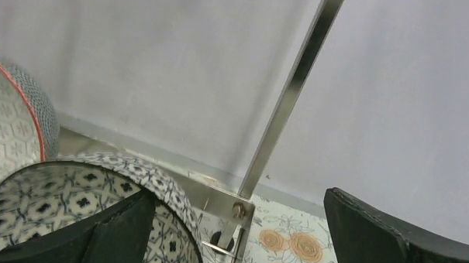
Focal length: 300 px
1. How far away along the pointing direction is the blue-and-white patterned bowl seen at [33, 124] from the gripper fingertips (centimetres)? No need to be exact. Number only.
6
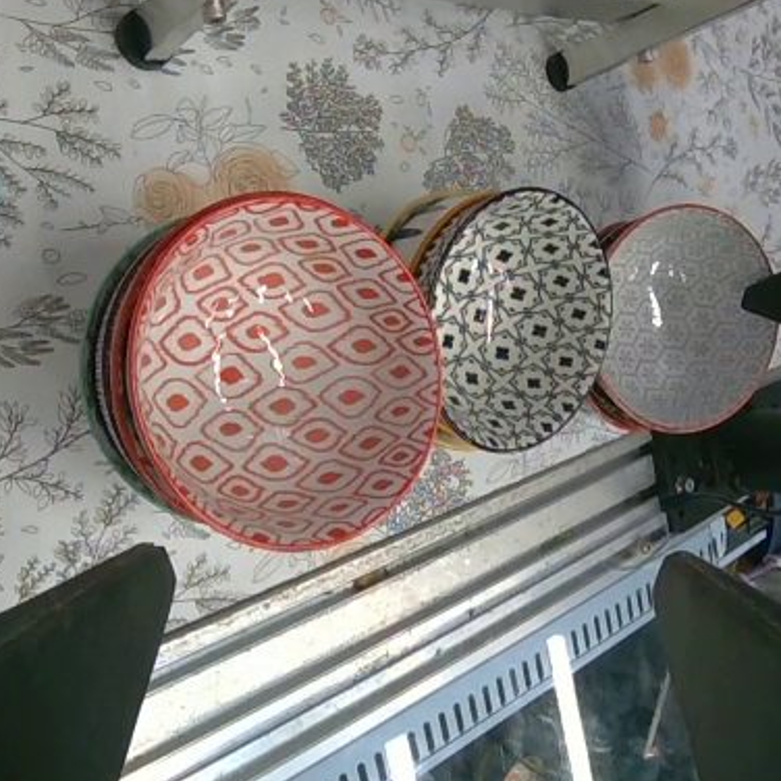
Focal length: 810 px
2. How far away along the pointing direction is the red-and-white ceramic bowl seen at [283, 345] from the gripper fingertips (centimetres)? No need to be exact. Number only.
14
